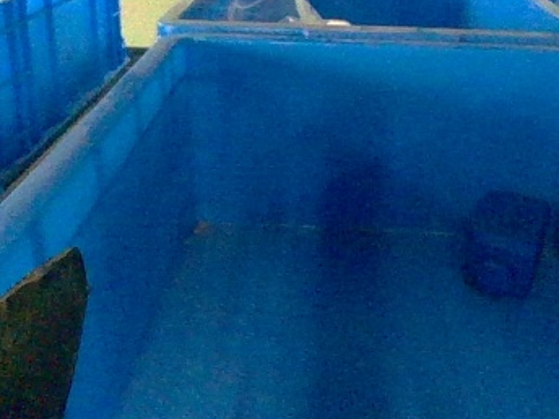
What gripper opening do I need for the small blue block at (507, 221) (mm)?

48mm

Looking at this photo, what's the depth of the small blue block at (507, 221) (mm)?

468mm

